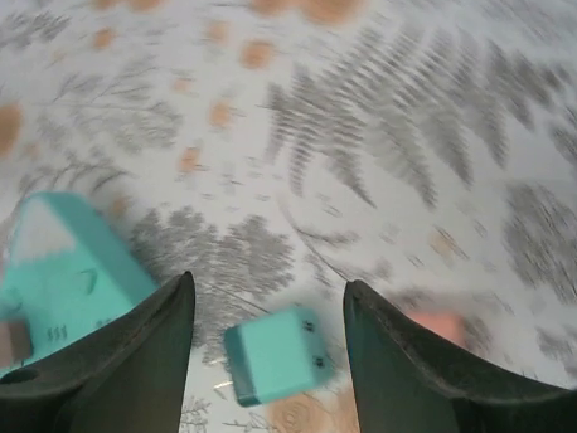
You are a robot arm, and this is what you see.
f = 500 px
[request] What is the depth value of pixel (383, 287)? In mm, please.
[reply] About 250 millimeters
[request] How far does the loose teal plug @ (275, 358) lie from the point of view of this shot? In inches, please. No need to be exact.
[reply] About 9 inches
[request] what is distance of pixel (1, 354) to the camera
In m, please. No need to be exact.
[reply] About 0.28 meters
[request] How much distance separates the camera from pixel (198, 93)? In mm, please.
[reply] About 322 millimeters
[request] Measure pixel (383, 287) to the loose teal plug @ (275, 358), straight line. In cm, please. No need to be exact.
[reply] About 6 centimeters
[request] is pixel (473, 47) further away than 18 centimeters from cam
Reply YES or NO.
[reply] YES
